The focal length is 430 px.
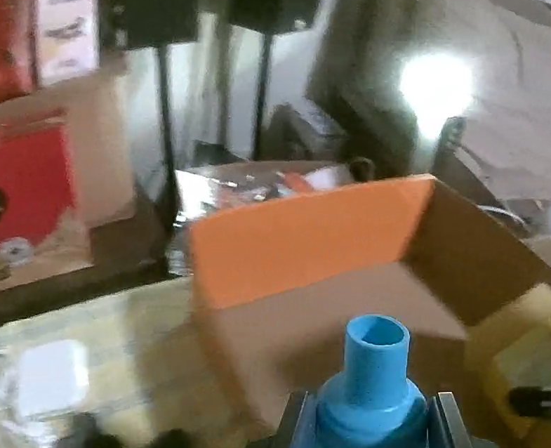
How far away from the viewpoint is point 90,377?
301 millimetres

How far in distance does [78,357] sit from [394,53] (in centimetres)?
89.1

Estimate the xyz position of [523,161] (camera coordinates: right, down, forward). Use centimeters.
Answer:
(58.9, -17.4, 93.1)

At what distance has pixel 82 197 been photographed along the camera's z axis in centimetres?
68.0

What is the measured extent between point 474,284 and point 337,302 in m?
0.133

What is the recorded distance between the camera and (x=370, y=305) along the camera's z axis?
375 millimetres

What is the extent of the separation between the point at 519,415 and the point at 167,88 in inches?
31.94

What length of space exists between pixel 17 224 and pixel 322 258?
458mm

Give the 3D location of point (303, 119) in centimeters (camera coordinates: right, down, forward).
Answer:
(5.9, -25.0, 101.5)

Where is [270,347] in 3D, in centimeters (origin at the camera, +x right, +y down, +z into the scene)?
(-0.5, 9.6, 33.1)

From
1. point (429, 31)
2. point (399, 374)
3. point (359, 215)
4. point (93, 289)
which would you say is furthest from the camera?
point (429, 31)

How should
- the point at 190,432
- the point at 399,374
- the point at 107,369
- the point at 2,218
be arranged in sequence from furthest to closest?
the point at 2,218 → the point at 107,369 → the point at 190,432 → the point at 399,374

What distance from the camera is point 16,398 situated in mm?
261

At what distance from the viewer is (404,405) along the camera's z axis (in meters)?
0.107

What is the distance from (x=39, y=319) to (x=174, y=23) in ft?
1.759

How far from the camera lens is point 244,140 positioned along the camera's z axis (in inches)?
46.14

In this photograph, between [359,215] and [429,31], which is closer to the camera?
[359,215]

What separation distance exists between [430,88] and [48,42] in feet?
2.089

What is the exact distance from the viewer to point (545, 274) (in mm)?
303

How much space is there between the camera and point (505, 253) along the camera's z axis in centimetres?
34.0

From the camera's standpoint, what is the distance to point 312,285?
391 mm

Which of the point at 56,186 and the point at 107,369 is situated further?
the point at 56,186

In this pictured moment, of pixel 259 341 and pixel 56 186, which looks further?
pixel 56 186
